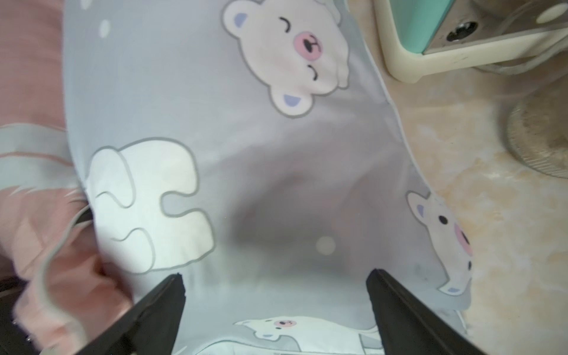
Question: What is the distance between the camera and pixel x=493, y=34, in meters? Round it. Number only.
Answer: 0.17

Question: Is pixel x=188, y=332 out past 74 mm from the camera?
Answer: yes

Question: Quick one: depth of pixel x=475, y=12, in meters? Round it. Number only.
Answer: 0.15

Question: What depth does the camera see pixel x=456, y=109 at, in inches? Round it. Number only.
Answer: 8

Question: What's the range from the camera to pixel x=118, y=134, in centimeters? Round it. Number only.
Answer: 12

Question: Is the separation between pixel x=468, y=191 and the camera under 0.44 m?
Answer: yes

